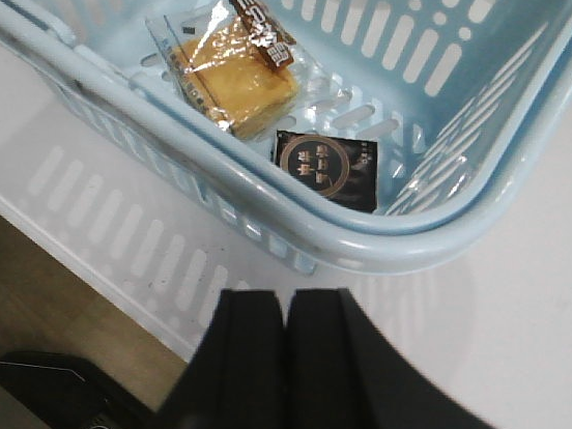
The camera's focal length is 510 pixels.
Which one is deeper in the image, the surface at (408, 253) or the surface at (186, 360)? Answer in a sentence.
The surface at (186, 360) is the more distant one.
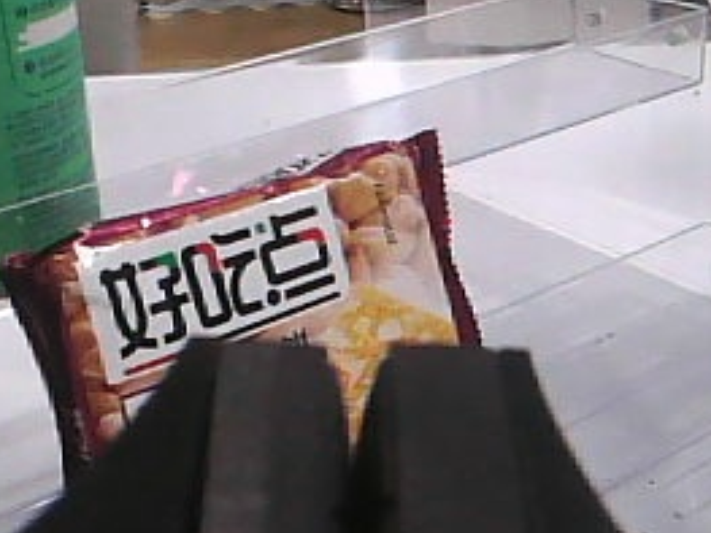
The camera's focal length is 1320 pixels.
Which one is deeper in the image, the surface at (28, 33) or the surface at (177, 117)? Answer in a sentence.
The surface at (177, 117) is the more distant one.
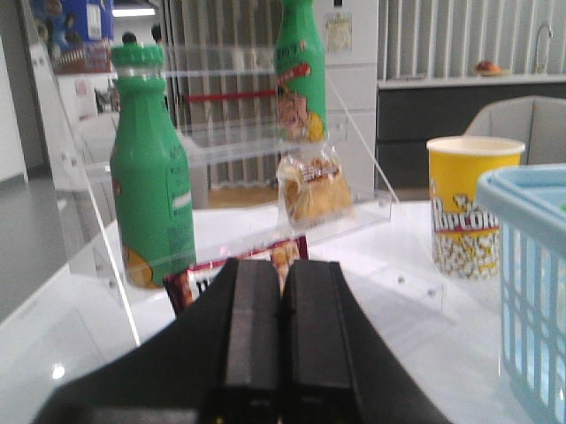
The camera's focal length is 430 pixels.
Which one is deeper in the image, the surface at (115, 395) or the surface at (539, 384)? Answer in a sentence.
The surface at (539, 384) is the more distant one.
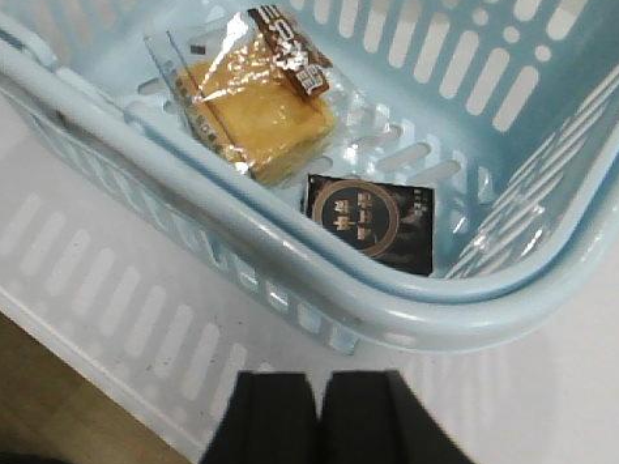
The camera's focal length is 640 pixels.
Which one is deeper in the image, the surface at (404, 237) or the surface at (240, 233)? Answer in a sentence.
The surface at (404, 237) is the more distant one.
